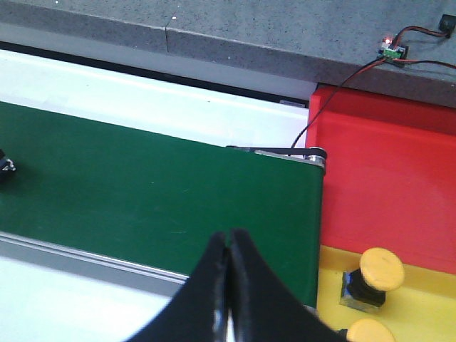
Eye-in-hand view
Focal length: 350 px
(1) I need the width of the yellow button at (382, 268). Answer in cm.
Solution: 3.7 cm
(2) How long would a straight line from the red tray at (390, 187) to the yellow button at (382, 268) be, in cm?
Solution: 17.4 cm
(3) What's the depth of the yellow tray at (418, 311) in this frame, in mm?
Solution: 359 mm
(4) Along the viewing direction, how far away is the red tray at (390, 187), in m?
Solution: 0.451 m
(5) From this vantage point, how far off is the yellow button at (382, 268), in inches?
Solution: 12.1 in
